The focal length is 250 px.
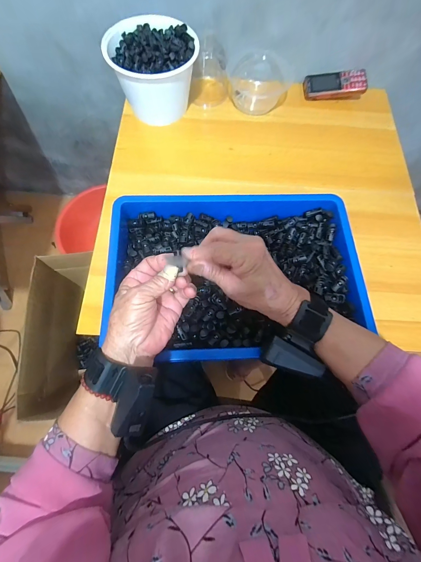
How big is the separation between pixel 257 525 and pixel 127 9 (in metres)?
0.805

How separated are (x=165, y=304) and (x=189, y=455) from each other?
0.202 meters

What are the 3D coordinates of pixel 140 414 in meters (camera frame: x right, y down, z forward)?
(-0.067, 0.127, 0.243)

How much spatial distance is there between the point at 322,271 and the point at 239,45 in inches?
19.61

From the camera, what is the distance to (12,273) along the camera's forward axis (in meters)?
0.939

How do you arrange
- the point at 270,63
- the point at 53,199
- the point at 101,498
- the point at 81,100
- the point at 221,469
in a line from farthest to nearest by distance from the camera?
1. the point at 53,199
2. the point at 81,100
3. the point at 270,63
4. the point at 221,469
5. the point at 101,498

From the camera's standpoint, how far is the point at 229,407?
1.480 feet

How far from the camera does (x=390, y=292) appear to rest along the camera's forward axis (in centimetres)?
44.1

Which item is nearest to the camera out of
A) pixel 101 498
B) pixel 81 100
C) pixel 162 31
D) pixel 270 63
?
pixel 101 498

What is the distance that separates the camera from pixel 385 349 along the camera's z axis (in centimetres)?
27.8

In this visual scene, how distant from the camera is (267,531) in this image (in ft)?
0.802

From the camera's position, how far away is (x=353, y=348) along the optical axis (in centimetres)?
27.8

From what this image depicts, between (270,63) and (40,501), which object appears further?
(270,63)

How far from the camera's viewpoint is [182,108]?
1.704ft

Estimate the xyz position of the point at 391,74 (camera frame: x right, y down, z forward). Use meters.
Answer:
(0.419, -0.479, 0.571)

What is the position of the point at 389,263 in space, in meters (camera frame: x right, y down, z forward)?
(0.317, -0.034, 0.450)

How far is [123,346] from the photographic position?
268mm

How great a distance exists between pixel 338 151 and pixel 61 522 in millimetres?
687

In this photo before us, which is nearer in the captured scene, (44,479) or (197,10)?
(44,479)

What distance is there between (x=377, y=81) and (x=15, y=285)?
1271mm

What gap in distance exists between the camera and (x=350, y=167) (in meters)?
0.520

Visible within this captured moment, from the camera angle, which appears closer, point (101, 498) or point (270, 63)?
point (101, 498)

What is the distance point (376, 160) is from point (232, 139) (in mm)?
298
